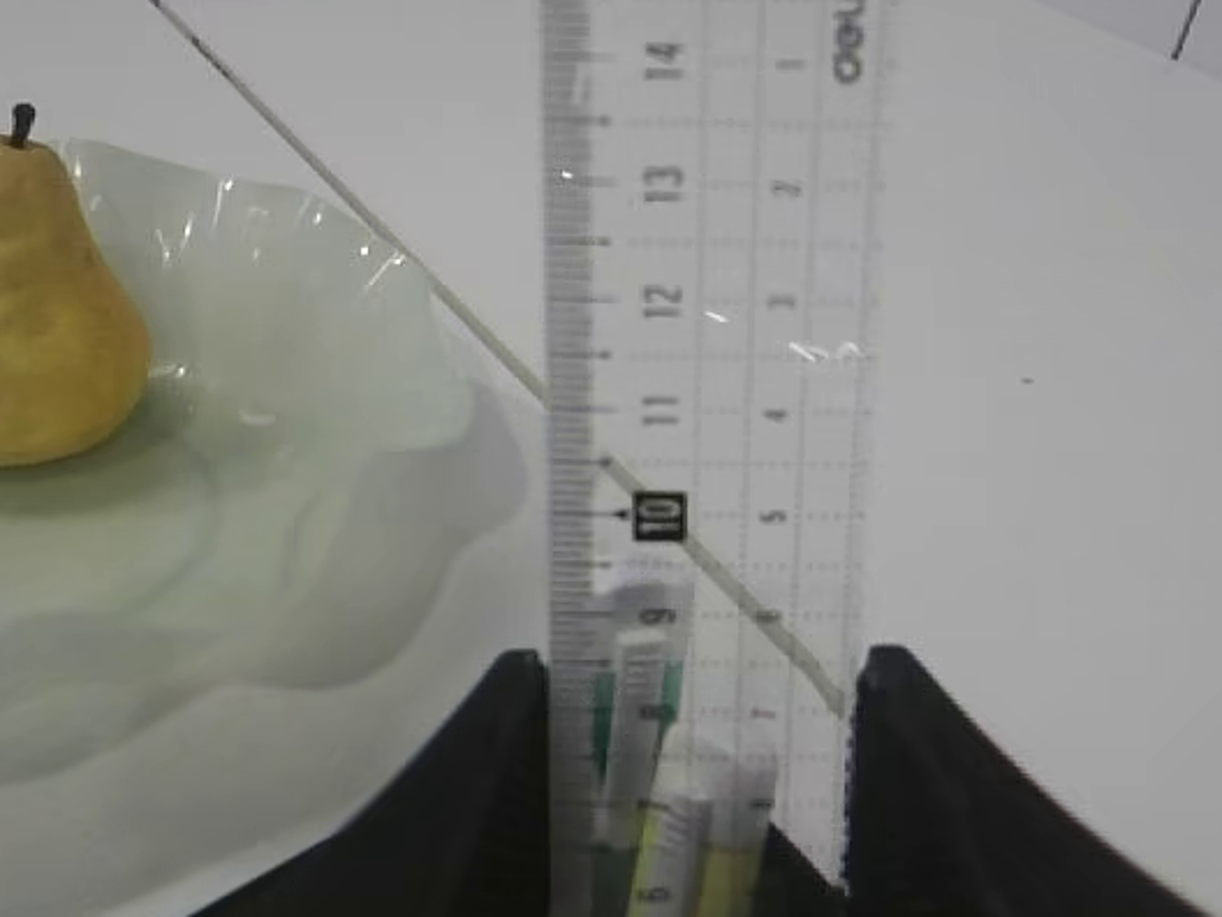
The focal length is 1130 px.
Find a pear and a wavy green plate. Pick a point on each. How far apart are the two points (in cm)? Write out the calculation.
Pear: pixel (42, 306), depth ≈ 29.0 cm
Wavy green plate: pixel (311, 397), depth ≈ 34.0 cm
Offset in the image plane ≈ 5.4 cm
Depth offset = 34.0 − 29.0 = 5.0 cm
Straight-line distance = √(offset in the image plane² + depth offset²) = √(5.4² + 5.0²) = 7.4 cm
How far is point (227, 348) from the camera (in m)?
0.354
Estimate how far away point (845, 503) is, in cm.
10.2
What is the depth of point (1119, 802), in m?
0.286
